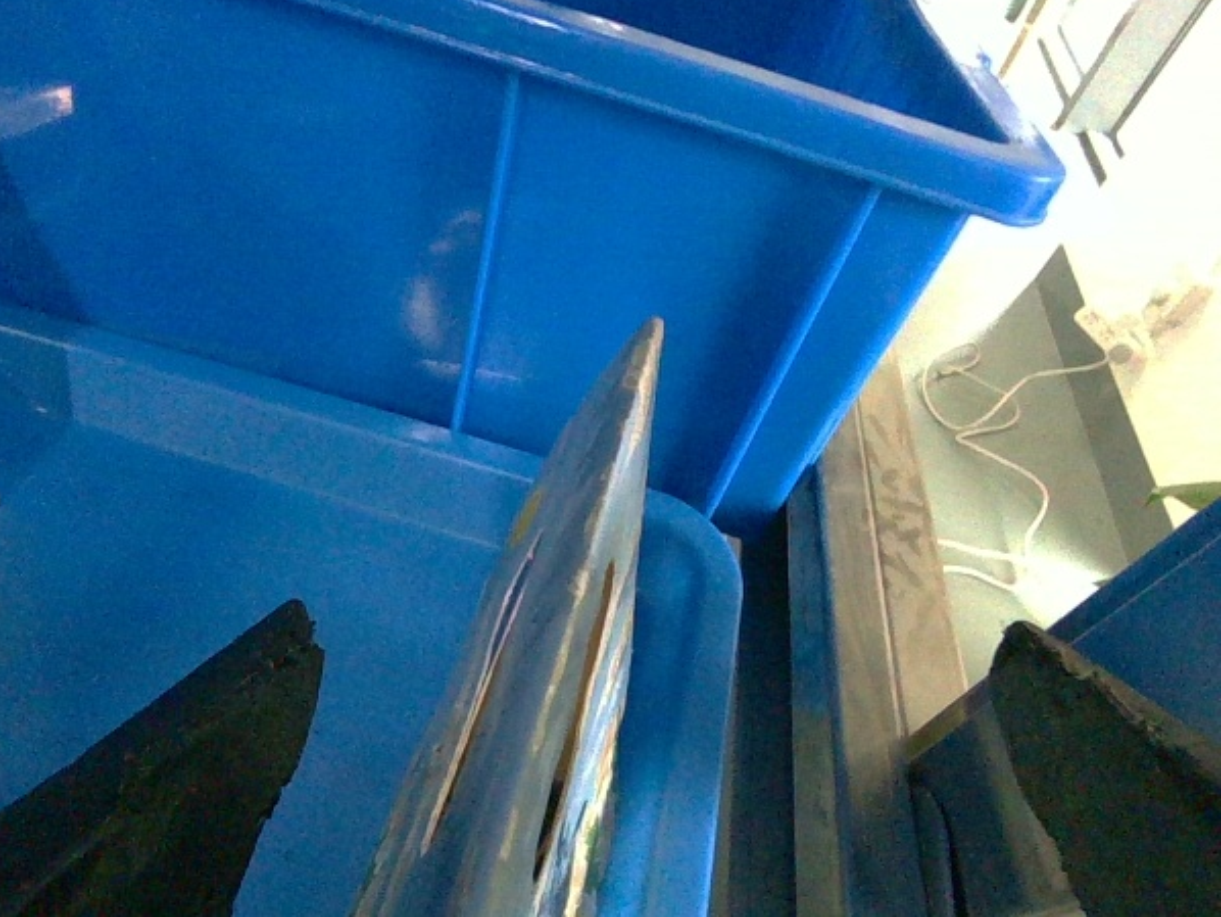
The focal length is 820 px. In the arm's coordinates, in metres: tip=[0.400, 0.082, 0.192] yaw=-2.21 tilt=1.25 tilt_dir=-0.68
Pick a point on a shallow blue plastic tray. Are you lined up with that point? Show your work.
Shallow blue plastic tray: at (384, 180)
Spot straight below the gripper: (545, 908)
Gap right in the picture ≈ -0.064 m
Gap up in the picture ≈ 0.164 m
Picture right, in the arm's axes = (cos(yaw), sin(yaw)) = (cos(-2.21), sin(-2.21)) = (-0.597, -0.803)
Picture up, in the arm's axes = (-sin(yaw), cos(yaw)) = (0.803, -0.597)
Move = gap right × picture right + gap up × picture up = -0.064 × (-0.597, -0.803) + 0.164 × (0.803, -0.597) = (0.170, -0.047) m
New position = tip + move = (0.400, 0.082) + (0.170, -0.047) = (0.570, 0.035) m
Distance to move = √(0.170² + (-0.047)²) = 0.176 m
Lined up (within 0.02 m)? 0.176 ≥ 0.02, so no
